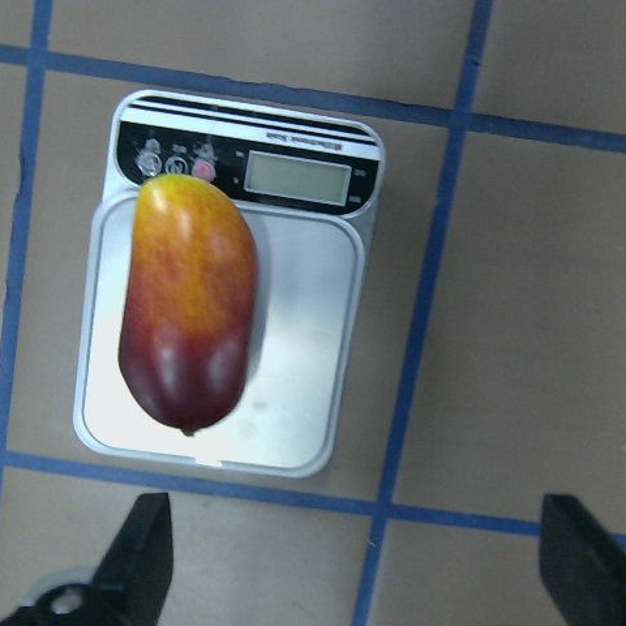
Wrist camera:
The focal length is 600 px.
Measure the mango for me, longest side.
It comes to about 4.3 inches.

For a 8 inches opening, is the scale narrow enough? Yes or no?
Yes

Let me know whether the mango exceeds 4.4 inches in width. Yes or no?
No

Of the mango and the scale, which has the smaller depth?
The closer one is the mango.

How far would I have to move to get from the mango at (192, 281) to the scale at (299, 172) in a straight line?
Around 4.1 inches.

